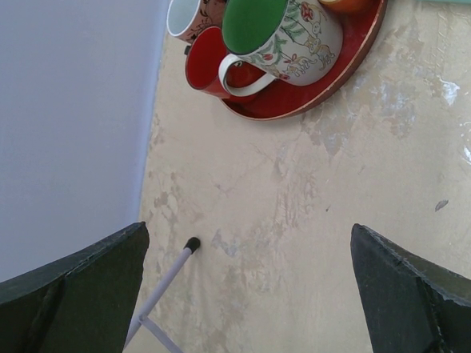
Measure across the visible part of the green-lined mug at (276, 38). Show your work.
Actual span ≈ 14.1 cm
Endpoints: (223, 38), (342, 38)
Span in pixels = 342 - 223 = 119 px
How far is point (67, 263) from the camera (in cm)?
9.8
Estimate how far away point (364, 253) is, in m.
0.128
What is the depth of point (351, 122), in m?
0.402
